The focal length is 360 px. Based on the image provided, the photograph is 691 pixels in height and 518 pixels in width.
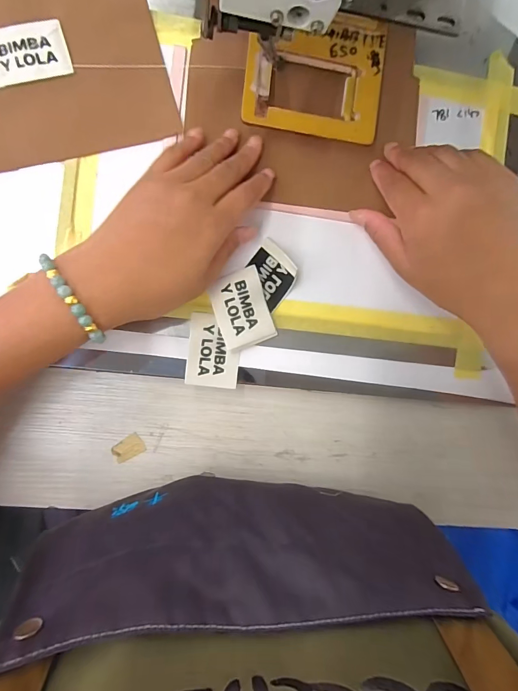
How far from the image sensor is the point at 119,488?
0.962ft

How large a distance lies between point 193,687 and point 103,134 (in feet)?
1.14

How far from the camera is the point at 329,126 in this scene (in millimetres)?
286

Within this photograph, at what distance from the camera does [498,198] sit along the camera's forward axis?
235 mm

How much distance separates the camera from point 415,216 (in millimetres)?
246

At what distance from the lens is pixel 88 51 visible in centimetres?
27.1

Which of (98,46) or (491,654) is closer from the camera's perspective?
(491,654)

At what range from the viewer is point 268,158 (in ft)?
0.97

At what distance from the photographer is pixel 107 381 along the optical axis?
293mm

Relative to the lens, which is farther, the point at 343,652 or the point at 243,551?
the point at 243,551

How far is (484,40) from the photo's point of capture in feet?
1.07

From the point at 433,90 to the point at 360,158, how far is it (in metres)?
0.09

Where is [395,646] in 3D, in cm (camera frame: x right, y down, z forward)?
(6.8, 15.2, 18.3)

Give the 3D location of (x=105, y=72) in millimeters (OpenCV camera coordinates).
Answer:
(-117, -207, 272)

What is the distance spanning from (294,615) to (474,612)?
0.09 metres

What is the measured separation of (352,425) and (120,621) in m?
0.22

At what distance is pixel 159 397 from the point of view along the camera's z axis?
0.980 feet

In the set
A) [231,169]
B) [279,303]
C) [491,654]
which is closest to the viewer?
[491,654]

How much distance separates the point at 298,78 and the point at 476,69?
16.4 centimetres

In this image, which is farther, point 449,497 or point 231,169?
point 449,497

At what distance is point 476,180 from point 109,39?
0.29 m

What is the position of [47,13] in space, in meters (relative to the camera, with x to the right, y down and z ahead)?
(-0.157, -0.246, 0.265)

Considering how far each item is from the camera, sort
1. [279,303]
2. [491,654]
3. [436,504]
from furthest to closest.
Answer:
[436,504], [279,303], [491,654]
